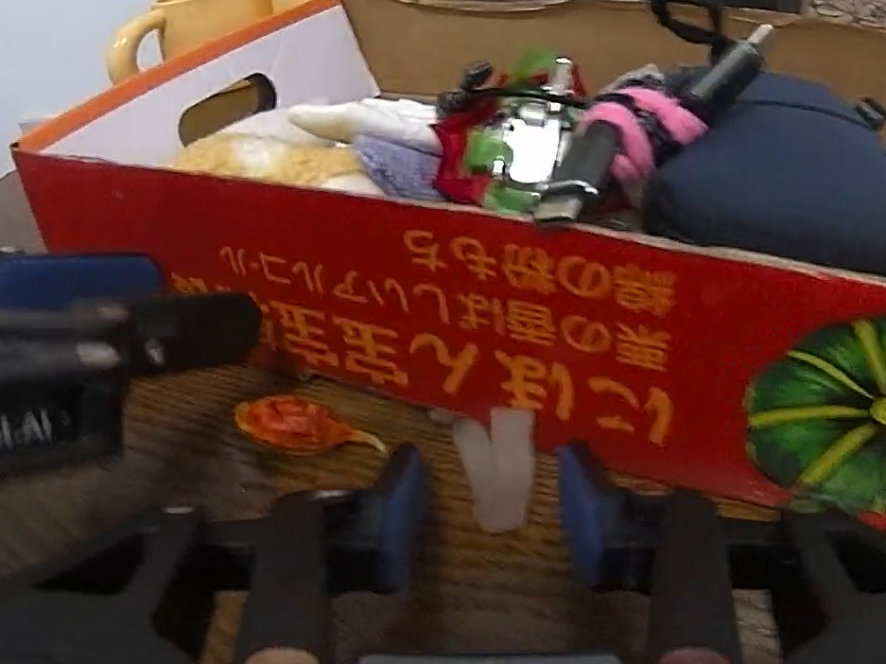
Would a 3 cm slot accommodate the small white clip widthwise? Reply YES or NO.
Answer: YES
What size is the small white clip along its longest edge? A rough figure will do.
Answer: about 3 cm
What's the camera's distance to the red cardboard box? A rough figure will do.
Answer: about 15 cm
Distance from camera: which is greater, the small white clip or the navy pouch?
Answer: the small white clip
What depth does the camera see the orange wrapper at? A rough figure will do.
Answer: about 18 cm
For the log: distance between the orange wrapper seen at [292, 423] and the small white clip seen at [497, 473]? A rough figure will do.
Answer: about 6 cm
